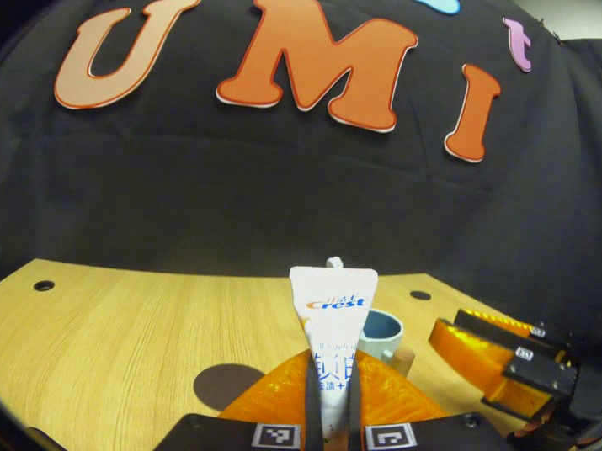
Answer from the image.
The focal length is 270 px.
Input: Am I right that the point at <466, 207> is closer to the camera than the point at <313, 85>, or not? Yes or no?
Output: no
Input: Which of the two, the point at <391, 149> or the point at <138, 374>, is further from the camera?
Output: the point at <391, 149>
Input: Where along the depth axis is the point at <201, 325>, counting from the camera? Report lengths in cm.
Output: 37.3 centimetres
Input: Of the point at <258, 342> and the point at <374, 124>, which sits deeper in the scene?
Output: the point at <374, 124>
